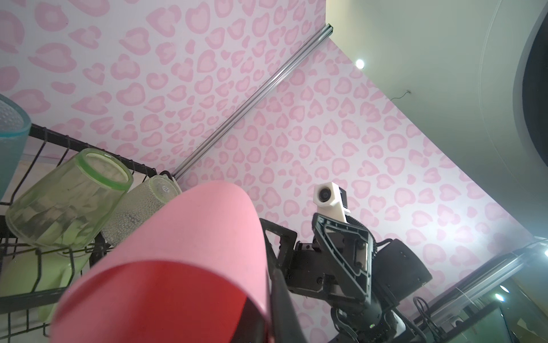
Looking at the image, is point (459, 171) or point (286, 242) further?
point (459, 171)

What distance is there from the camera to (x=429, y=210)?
0.714m

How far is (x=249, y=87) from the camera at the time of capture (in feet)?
2.707

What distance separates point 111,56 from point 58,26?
0.090 meters

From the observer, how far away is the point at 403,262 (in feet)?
0.820

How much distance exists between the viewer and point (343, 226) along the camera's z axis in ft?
0.661

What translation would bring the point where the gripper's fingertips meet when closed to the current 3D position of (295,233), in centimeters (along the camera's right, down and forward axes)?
(4.2, 3.2, 18.1)

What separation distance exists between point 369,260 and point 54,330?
0.226 m

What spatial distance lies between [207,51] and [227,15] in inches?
4.33

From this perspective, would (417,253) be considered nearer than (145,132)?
No

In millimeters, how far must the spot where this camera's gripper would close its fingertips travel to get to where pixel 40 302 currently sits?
208

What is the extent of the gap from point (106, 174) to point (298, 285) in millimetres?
256

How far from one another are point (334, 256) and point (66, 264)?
38.5 cm

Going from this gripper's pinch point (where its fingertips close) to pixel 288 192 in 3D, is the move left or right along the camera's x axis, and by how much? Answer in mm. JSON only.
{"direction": "right", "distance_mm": 94}

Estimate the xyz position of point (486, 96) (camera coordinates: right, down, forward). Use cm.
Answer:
(180.5, -57.6, 157.1)

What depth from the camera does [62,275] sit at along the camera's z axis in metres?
0.290

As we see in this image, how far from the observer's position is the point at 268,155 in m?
0.875

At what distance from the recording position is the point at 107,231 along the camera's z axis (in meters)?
0.279

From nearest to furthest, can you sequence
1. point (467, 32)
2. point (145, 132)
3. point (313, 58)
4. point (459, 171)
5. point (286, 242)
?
point (286, 242), point (145, 132), point (459, 171), point (313, 58), point (467, 32)

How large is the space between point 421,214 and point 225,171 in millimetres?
817

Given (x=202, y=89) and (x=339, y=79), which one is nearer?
(x=202, y=89)

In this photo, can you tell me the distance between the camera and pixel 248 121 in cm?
90.9

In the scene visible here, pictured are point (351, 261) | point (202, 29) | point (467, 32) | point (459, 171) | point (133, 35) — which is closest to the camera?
point (351, 261)

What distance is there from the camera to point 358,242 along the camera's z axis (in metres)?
0.207

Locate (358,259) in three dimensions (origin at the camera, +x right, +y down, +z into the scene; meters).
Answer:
(0.095, 0.086, 0.199)

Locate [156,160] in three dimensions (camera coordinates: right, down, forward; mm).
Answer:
(-458, -42, 796)

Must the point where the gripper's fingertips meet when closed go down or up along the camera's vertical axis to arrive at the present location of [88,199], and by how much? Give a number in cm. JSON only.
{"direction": "up", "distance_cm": 2.2}
